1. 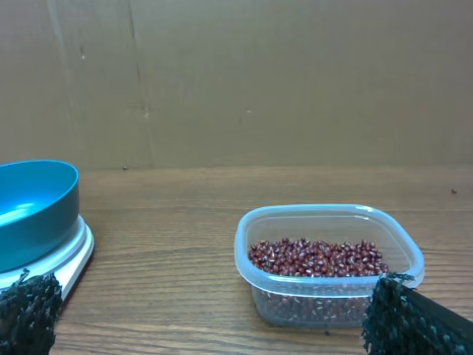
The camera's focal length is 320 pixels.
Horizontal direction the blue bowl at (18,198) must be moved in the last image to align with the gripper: right.
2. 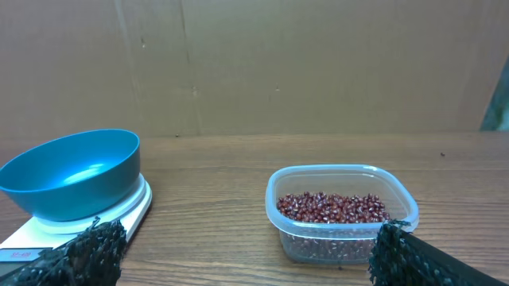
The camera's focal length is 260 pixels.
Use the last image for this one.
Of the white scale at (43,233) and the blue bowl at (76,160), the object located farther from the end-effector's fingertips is the blue bowl.
